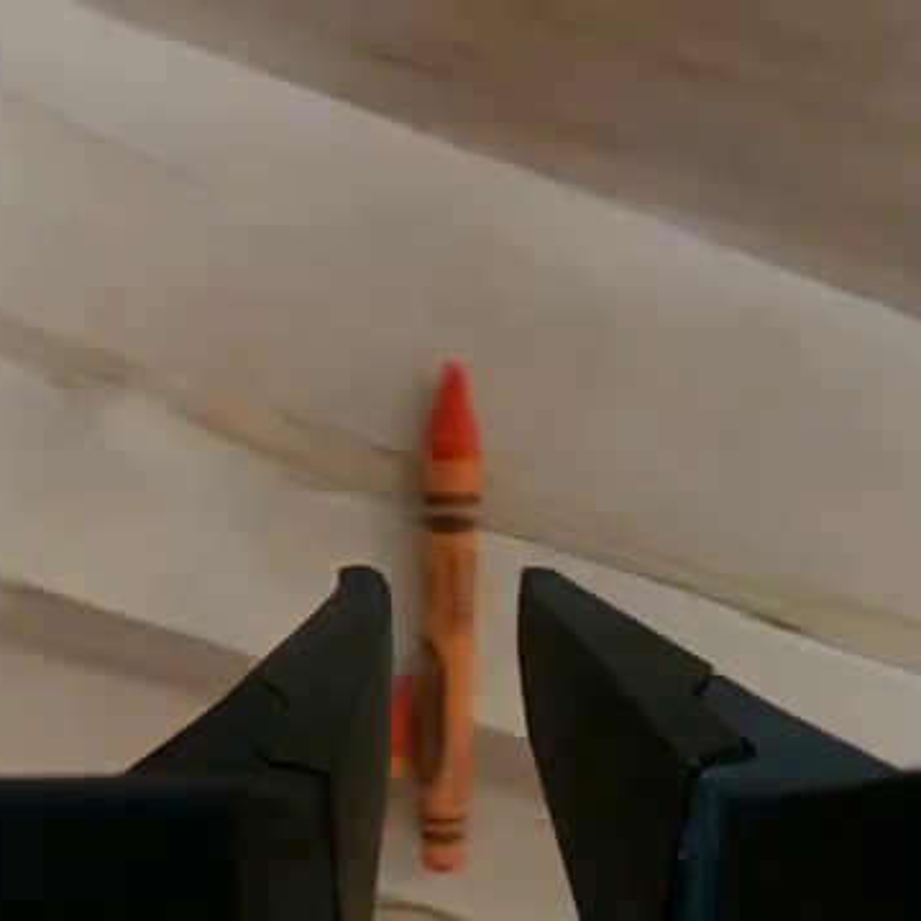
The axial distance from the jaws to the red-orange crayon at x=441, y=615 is 20 millimeters.
